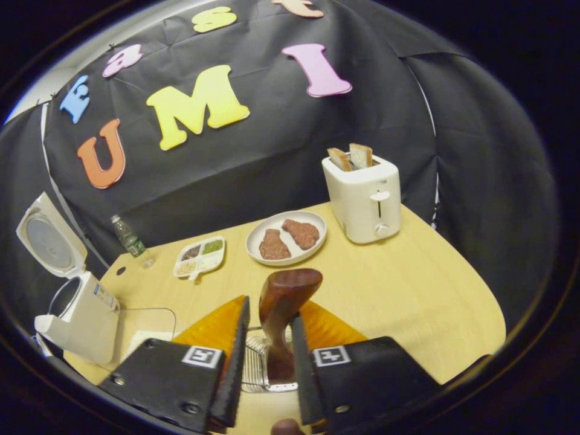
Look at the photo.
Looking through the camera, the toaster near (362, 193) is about 12.8 in away.
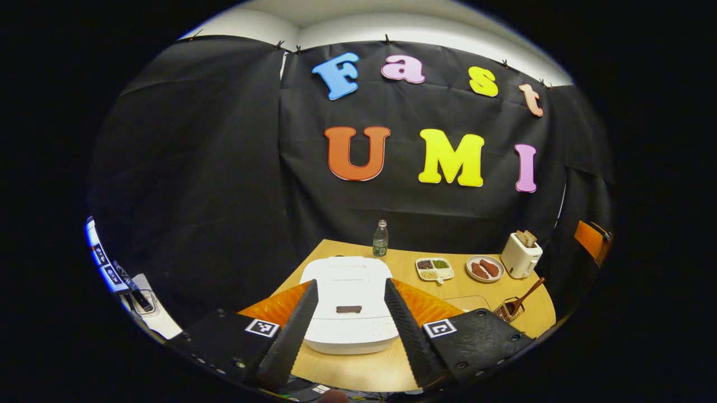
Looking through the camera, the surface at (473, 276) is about 20.0 in away.
